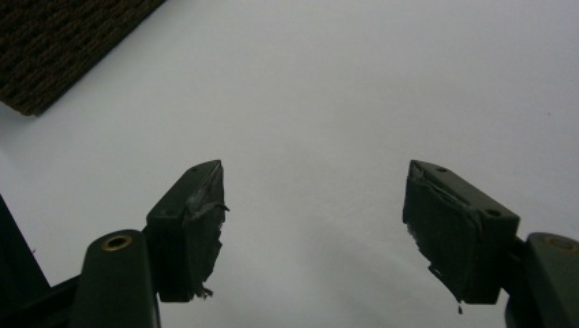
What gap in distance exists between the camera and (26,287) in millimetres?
202

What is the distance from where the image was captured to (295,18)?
26.5 centimetres

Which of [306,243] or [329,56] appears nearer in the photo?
[306,243]

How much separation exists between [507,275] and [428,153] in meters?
0.117

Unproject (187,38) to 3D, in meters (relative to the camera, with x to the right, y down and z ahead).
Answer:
(-0.100, -0.124, 0.293)

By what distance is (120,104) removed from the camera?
0.272 meters

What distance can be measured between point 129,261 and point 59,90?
32.1cm

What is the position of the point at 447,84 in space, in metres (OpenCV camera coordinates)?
(0.104, -0.052, 0.194)

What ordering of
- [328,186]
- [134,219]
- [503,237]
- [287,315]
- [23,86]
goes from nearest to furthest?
[503,237], [287,315], [328,186], [134,219], [23,86]

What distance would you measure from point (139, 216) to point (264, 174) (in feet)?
0.310

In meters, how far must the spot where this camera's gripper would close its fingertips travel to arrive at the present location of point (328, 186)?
0.073

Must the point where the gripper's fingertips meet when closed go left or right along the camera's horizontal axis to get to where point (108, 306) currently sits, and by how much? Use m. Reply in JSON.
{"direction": "left", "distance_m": 0.040}

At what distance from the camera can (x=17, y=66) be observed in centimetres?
26.3

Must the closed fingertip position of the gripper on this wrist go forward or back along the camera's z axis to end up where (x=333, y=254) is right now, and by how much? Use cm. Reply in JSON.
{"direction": "forward", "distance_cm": 5.2}

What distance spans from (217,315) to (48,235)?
0.511 feet

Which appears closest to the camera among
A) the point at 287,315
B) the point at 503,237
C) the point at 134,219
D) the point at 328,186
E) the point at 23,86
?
the point at 503,237

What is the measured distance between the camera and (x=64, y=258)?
20.9 centimetres

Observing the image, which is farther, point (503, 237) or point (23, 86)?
point (23, 86)

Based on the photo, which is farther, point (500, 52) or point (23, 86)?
point (23, 86)

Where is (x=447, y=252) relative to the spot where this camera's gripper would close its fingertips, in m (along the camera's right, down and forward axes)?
(0.033, 0.017, -0.035)

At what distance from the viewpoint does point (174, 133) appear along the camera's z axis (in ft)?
0.781

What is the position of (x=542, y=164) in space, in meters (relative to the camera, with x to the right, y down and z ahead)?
(0.135, 0.001, 0.157)

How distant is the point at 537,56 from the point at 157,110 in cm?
27.9

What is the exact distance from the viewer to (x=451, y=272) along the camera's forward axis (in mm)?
77

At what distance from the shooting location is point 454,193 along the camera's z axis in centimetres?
7.7

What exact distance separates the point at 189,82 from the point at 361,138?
16.2 cm

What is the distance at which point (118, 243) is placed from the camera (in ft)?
0.224
